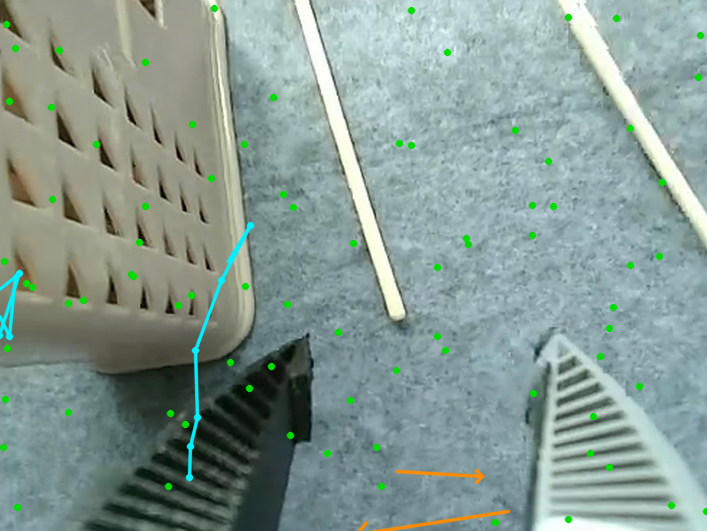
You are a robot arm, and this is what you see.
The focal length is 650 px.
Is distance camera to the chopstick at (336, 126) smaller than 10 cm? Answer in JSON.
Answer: {"value": false}
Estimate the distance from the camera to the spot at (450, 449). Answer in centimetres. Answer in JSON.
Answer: {"value_cm": 22.2}
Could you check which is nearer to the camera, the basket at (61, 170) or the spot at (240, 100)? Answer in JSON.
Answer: {"value": "basket at (61, 170)"}
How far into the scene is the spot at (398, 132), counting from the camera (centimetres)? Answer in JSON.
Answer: {"value_cm": 23.7}
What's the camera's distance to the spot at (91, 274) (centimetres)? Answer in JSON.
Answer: {"value_cm": 13.3}
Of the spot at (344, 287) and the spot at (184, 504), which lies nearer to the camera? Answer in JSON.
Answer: {"value": "spot at (184, 504)"}
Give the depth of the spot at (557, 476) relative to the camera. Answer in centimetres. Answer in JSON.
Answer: {"value_cm": 9.0}
